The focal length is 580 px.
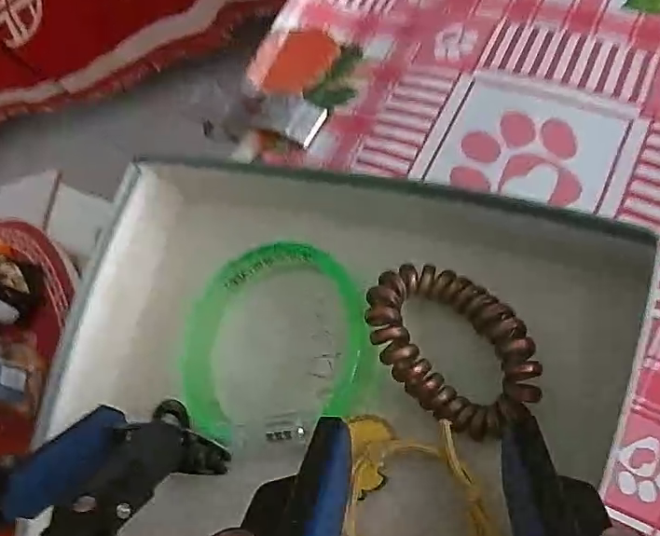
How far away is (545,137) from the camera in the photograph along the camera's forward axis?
0.185 metres

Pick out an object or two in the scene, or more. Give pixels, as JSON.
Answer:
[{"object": "green bangle", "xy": [276, 346]}, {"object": "yellow cord bracelet", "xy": [420, 523]}, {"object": "brown coil hair tie", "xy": [453, 350]}, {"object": "shallow grey tray", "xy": [625, 327]}]

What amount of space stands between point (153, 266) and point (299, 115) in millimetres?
93

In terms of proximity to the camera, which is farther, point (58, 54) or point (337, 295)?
point (58, 54)

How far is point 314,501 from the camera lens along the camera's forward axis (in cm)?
9.0

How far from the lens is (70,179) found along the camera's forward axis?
4.386 ft

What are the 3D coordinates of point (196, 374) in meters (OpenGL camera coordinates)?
(-0.051, -0.039, -0.209)

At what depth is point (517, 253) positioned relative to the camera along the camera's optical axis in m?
0.161

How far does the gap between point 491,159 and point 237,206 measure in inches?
3.95

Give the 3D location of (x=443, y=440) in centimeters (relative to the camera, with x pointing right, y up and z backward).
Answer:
(3.2, -5.0, -15.9)

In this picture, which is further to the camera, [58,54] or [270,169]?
[58,54]

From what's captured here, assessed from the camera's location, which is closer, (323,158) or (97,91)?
(323,158)

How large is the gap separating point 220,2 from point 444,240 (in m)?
0.959

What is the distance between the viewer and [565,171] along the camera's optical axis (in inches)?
6.98

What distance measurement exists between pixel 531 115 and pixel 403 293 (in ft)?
0.270

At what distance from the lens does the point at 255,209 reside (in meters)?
0.220

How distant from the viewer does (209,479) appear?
7.97 inches

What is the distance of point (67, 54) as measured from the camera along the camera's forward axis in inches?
44.71
